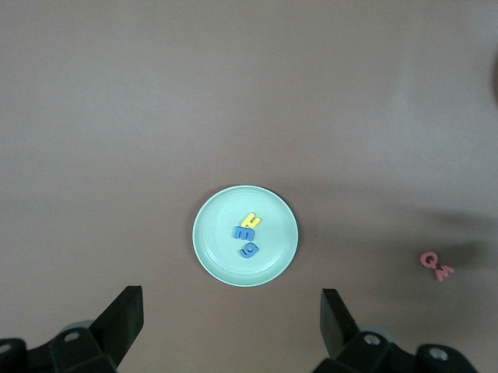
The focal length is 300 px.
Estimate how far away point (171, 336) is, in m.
0.63
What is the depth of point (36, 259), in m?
0.59
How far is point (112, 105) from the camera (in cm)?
55.6
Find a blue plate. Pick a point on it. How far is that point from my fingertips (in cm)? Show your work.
Where the fingertips would meet: pixel (232, 303), depth ≈ 16.4 cm
Blue plate: pixel (237, 263), depth ≈ 59.9 cm
Ahead = object depth − fingertip depth = 59.9 − 16.4 = 43.5 cm
Right of the fingertips ≈ -1.7 cm
Down from the fingertips ≈ 8.5 cm
Distance = √(ahead² + right² + down²) = √(43.5² + (-1.7)² + 8.5²) = 44.4 cm
